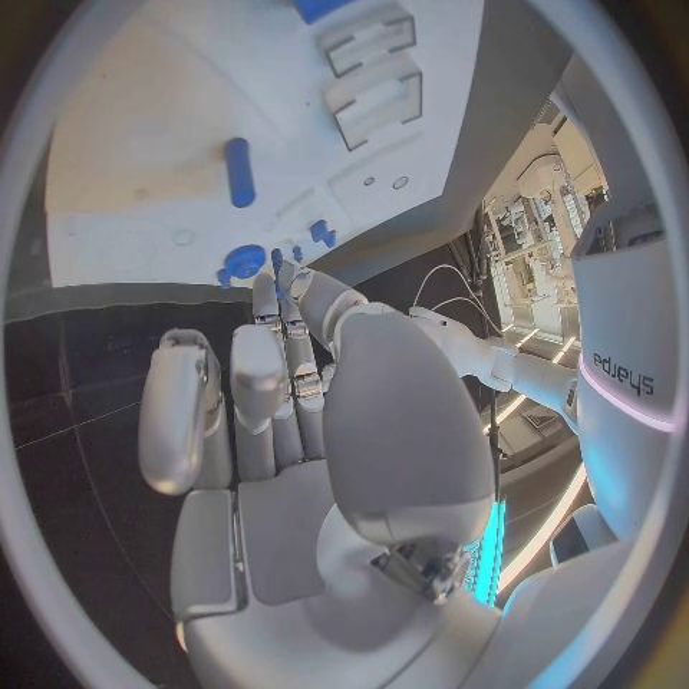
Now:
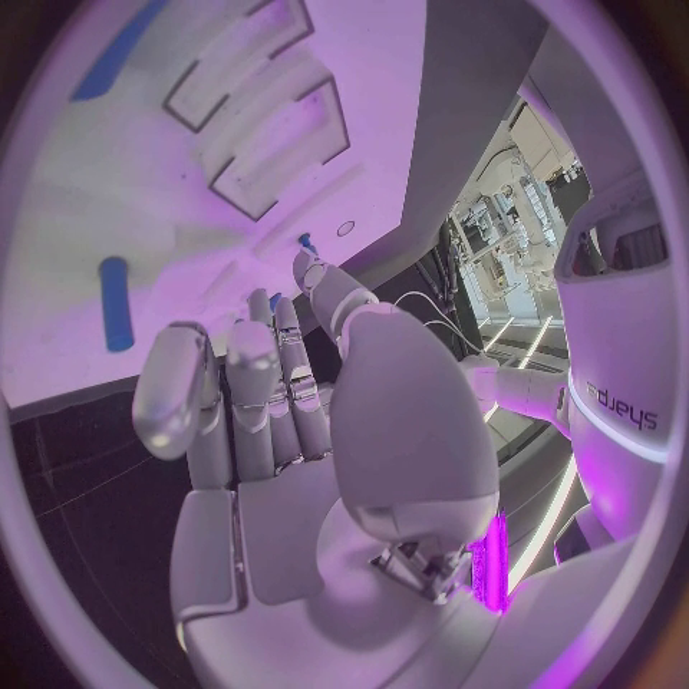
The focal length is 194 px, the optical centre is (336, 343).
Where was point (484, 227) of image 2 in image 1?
[519, 230]
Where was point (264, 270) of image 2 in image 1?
[332, 203]
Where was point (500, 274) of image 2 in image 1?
[530, 281]
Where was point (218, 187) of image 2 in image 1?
[338, 117]
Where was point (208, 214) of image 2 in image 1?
[312, 138]
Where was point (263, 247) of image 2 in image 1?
[338, 180]
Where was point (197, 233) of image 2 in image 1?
[299, 150]
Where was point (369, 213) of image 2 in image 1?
[420, 176]
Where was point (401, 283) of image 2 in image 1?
[433, 260]
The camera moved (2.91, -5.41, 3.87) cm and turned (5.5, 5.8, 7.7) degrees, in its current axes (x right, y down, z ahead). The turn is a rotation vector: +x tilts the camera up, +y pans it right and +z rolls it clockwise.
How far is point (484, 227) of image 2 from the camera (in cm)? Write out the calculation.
Same point in image 1: (519, 230)
Lens distortion: too large to triangulate
Estimated depth ≈ 268.3 cm
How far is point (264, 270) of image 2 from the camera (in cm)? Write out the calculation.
Same point in image 1: (332, 203)
Lens distortion: too large to triangulate
Estimated depth ≈ 18.8 cm
